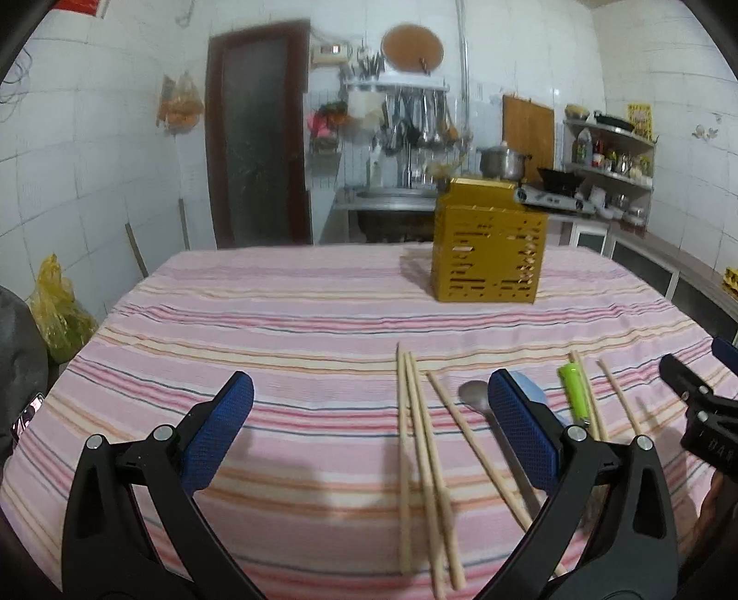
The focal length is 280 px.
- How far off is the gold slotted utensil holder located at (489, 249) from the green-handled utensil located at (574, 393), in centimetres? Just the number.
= 20.9
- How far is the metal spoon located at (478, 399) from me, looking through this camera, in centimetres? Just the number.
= 22.1
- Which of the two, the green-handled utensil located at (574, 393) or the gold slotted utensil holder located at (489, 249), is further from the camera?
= gold slotted utensil holder
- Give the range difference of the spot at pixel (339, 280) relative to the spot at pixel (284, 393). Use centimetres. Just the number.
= 20.1
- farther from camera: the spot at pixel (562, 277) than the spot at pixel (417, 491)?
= Yes
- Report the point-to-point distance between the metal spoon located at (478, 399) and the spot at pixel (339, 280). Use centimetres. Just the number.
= 27.5
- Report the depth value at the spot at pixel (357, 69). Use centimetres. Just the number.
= 122.0
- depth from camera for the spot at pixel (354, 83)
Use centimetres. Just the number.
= 123.0
